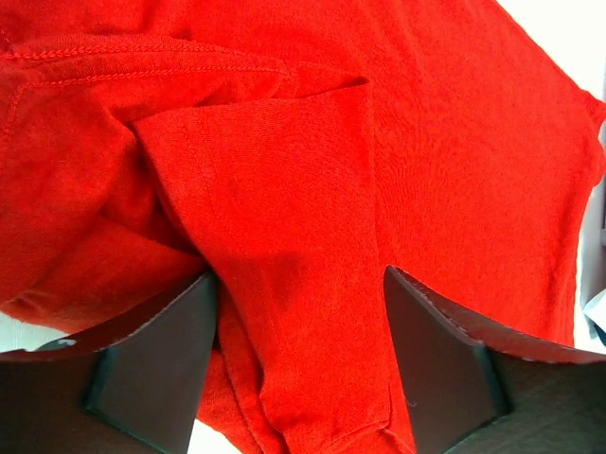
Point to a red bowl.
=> Not in this picture
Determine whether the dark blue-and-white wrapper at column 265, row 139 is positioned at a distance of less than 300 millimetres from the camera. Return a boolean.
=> Not visible
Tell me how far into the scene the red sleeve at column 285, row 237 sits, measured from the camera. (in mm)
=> 175 millimetres
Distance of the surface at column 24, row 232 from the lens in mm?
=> 113 millimetres
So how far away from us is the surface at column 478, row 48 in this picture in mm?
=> 286 millimetres
